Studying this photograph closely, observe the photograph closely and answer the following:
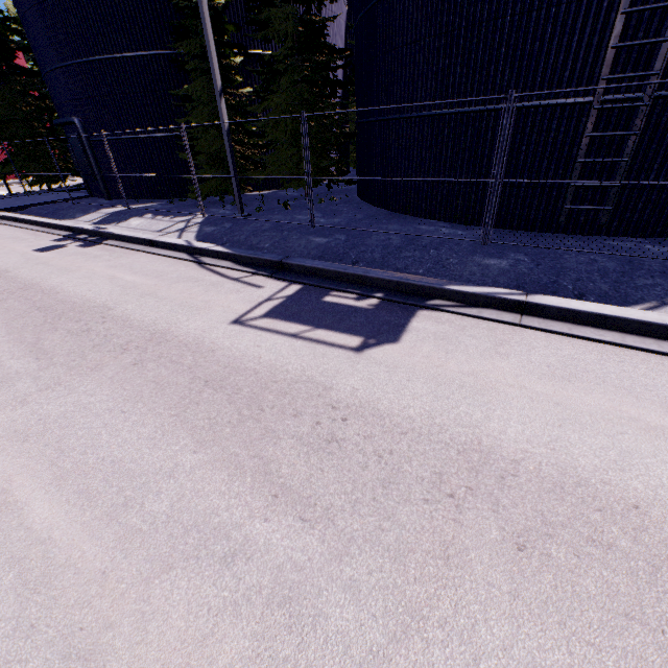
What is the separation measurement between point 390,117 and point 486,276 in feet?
23.7

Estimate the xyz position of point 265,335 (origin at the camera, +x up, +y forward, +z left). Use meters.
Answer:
(-0.03, 5.35, 1.09)

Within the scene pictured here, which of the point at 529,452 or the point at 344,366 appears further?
the point at 344,366

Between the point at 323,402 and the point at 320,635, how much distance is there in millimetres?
2139

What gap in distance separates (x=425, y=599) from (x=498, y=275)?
630cm

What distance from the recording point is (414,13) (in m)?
9.16

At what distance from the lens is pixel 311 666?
1995 millimetres

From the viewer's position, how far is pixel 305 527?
106 inches

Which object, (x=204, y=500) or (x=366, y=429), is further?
(x=366, y=429)

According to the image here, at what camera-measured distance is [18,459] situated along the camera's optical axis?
345 cm

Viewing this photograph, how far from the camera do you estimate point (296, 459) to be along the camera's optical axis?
327 centimetres

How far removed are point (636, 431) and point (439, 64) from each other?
395 inches

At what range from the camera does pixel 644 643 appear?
201 centimetres

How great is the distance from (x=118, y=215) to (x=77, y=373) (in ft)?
44.3

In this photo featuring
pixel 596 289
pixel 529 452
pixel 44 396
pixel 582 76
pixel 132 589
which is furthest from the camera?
pixel 582 76

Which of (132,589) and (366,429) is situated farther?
(366,429)

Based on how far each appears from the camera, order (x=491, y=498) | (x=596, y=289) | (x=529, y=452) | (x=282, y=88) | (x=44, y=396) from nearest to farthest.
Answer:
1. (x=491, y=498)
2. (x=529, y=452)
3. (x=44, y=396)
4. (x=596, y=289)
5. (x=282, y=88)

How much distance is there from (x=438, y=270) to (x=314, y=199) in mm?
9704

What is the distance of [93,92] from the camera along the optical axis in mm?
16078

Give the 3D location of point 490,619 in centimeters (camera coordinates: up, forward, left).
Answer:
(-183, 214, -100)

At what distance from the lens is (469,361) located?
449 centimetres

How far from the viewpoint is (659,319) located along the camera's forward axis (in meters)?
4.61

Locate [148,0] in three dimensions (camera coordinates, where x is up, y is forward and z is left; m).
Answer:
(14.00, 14.02, 7.78)
